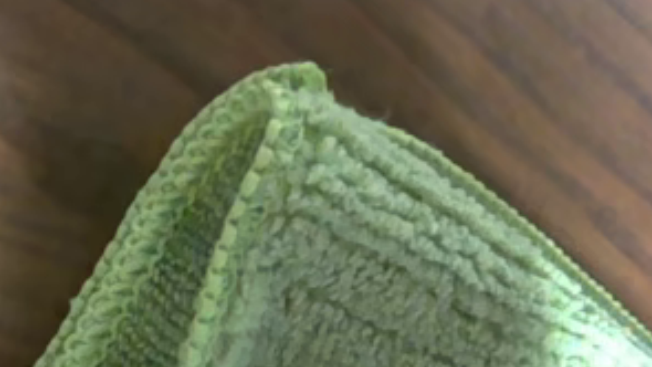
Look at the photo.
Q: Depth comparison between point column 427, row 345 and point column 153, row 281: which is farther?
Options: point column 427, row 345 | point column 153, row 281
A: point column 427, row 345
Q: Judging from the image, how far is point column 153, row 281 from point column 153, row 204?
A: 10 millimeters
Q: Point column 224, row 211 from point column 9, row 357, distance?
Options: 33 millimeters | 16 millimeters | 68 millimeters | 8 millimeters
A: 33 millimeters
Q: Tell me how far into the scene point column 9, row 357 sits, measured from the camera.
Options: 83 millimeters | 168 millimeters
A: 83 millimeters
